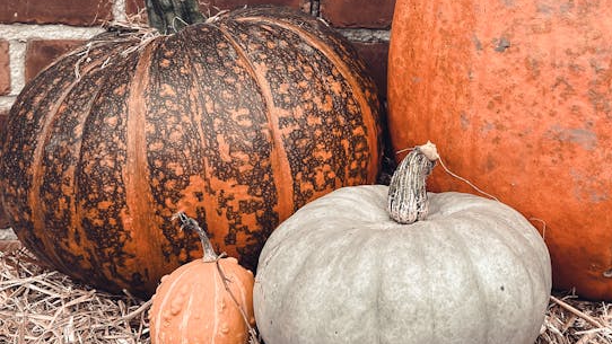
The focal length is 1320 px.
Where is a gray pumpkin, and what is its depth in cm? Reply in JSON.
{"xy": [402, 291], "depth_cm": 100.8}
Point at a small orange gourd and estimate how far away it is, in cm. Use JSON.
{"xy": [202, 312], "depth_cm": 108.6}
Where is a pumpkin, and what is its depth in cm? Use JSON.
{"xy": [609, 31], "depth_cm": 111.8}
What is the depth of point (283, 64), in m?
1.212
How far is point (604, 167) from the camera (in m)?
1.128
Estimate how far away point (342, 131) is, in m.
1.221
